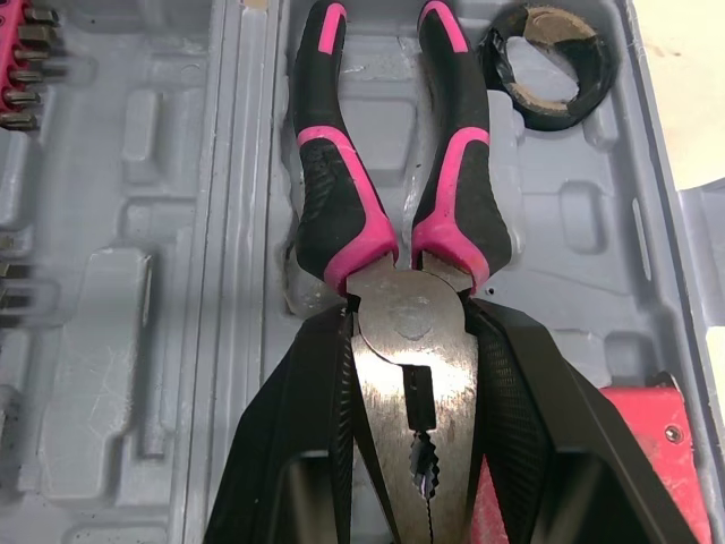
camera to pixel (352, 309) longer than camera to pixel (493, 135)? (yes/no)
=> No
Which one's further back, the pliers @ (330, 204) or pixel (224, 255)?
=> Looks like pixel (224, 255).
How far does pixel (451, 362) lie from the point of view of this shot (millimetres)? No need to be exact.
=> 80 mm or so.
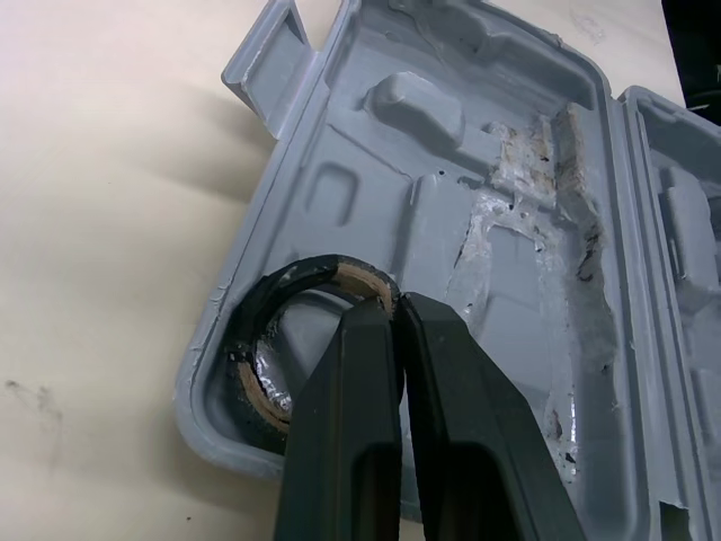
camera to pixel (551, 185) longer than camera to pixel (139, 352)? (yes/no)
=> Yes
Which one's further back, pixel (613, 138) or the black tape roll @ (261, 339)?
=> Looks like pixel (613, 138).
How far does pixel (150, 123) lie from the point of view of this shot (millimetres)? No need to be exact.
=> 147 mm or so.
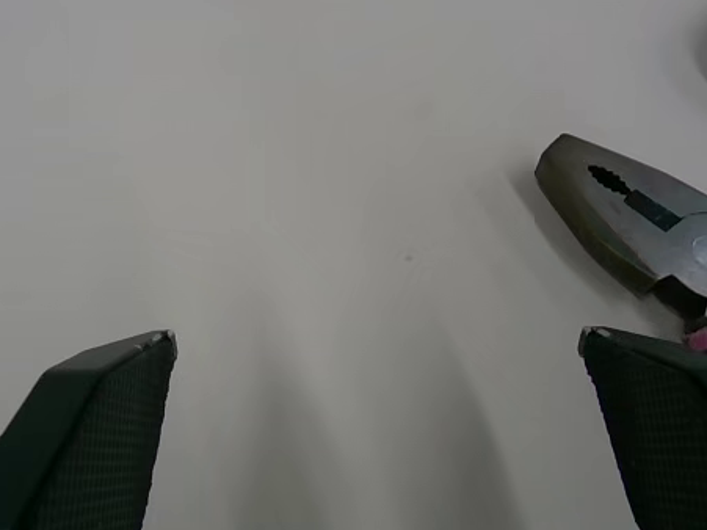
camera to pixel (300, 375) longer than camera to pixel (447, 179)? (yes/no)
=> No
Which one's further back, pixel (254, 460) or pixel (420, 237)?
=> Looks like pixel (420, 237).
How far does pixel (533, 267) lie from the point of view of this shot (millimetres)? No need to be exact.
=> 159 mm or so.
